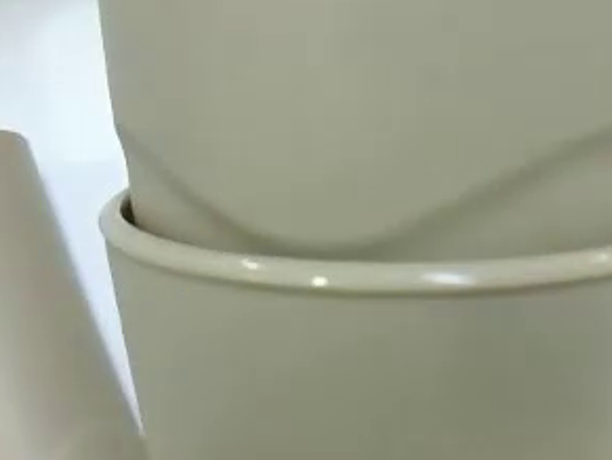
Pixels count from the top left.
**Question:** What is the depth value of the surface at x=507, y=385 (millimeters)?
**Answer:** 67 mm

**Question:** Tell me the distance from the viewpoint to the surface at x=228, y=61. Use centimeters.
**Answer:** 6.6 cm

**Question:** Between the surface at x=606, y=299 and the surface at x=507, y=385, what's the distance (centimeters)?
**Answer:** 1.2 cm

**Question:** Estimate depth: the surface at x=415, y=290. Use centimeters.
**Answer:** 6.4 cm

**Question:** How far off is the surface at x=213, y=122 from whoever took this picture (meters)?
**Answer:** 0.069 m

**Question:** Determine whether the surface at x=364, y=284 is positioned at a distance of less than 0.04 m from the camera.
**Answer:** no

